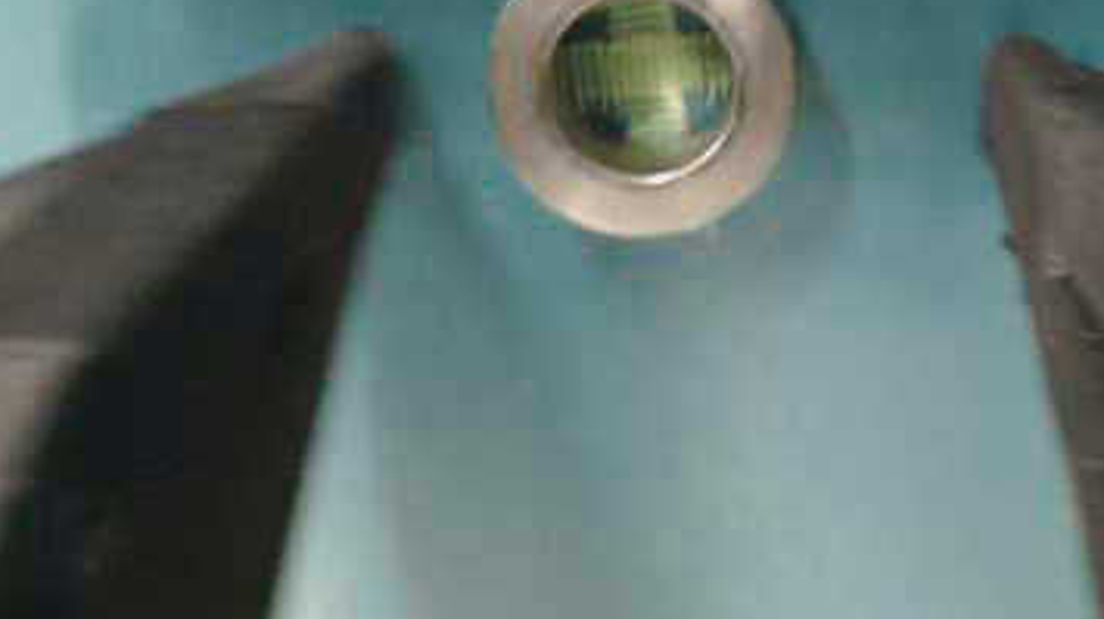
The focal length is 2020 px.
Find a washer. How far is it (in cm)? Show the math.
Pixel: (642, 79)
Edge pixels: (492, 79), (794, 79)
Size in the image = 794 - 492 = 302 px
Real size ≈ 2.4 cm
Depth = focal length * real size / size in the image = 2020 * 2.4 / 302 = 16.1 cm
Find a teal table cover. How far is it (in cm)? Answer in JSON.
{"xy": [766, 542], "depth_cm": 17.7}
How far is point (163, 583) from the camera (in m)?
0.118
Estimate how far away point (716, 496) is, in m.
0.176
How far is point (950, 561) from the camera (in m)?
0.178
